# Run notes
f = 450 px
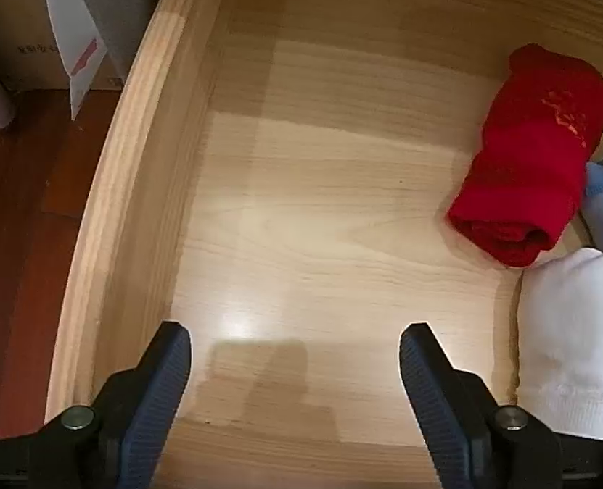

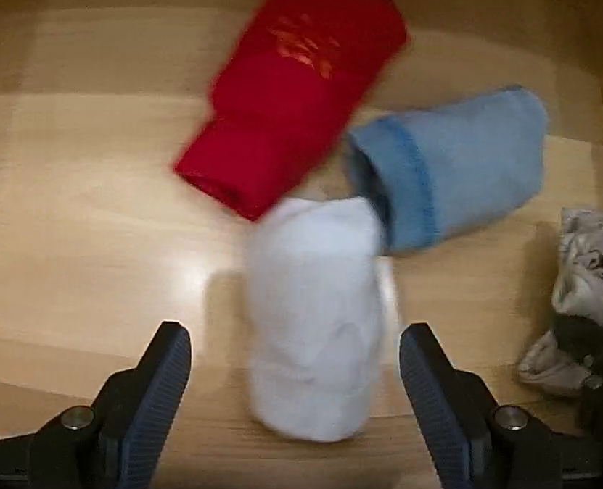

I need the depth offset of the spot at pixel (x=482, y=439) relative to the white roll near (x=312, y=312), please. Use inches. -3.2 inches
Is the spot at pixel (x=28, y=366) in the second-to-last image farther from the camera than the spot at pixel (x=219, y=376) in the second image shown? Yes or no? yes
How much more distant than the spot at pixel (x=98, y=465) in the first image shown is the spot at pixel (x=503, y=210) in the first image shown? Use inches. 4.5 inches
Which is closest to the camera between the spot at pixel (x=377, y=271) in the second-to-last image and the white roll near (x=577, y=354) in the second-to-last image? the white roll near (x=577, y=354) in the second-to-last image
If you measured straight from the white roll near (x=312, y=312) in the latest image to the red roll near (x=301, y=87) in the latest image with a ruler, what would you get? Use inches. 3.4 inches
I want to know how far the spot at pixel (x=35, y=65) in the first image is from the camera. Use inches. 19.7 inches
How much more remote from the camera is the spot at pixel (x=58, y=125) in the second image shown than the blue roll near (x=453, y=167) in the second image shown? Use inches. 1.1 inches
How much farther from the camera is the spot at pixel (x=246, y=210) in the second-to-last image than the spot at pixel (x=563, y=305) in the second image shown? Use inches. 1.5 inches
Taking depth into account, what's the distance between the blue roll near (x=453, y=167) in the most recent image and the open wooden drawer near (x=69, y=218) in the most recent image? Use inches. 6.9 inches
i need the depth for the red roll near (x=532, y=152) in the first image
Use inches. 7.1 inches
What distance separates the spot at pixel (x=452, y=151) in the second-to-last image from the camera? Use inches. 8.8 inches
